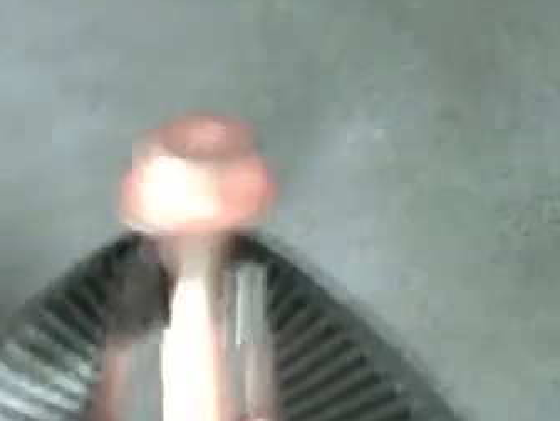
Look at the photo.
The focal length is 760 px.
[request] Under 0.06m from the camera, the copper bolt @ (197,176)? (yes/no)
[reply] No.
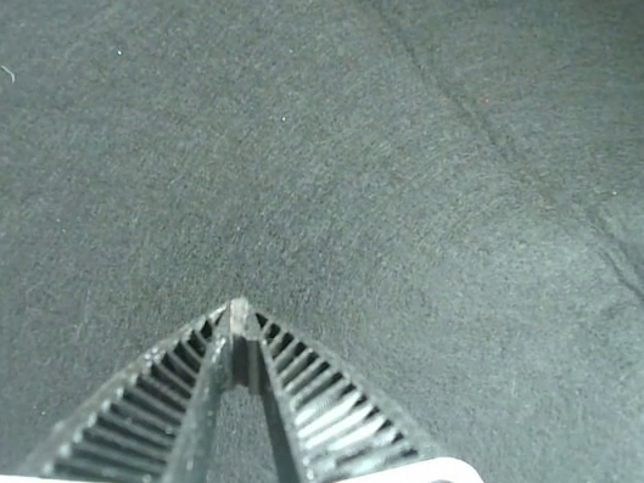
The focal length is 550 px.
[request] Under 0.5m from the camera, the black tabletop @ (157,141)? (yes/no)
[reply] Yes.
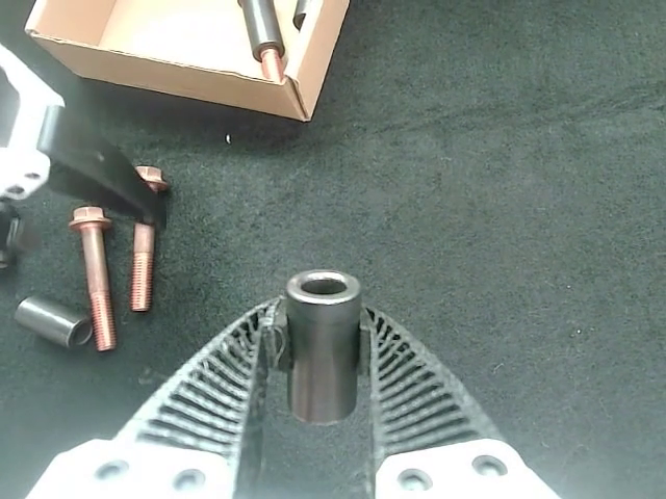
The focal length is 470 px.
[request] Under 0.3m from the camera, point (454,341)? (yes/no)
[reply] Yes.
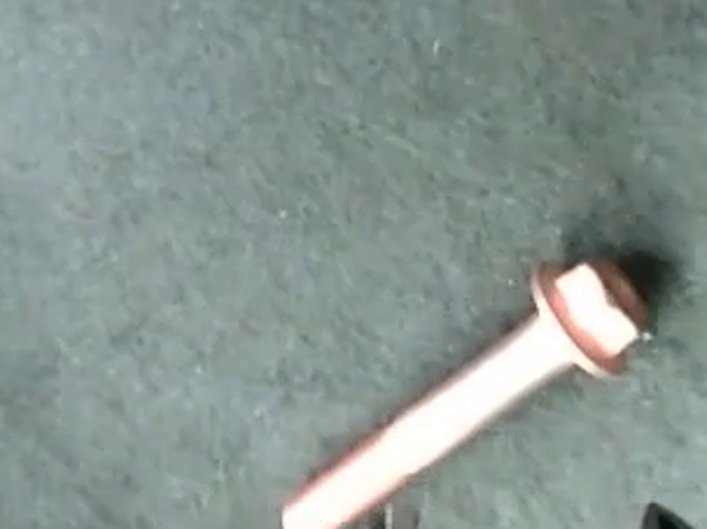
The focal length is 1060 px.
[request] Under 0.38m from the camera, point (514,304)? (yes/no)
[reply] Yes.
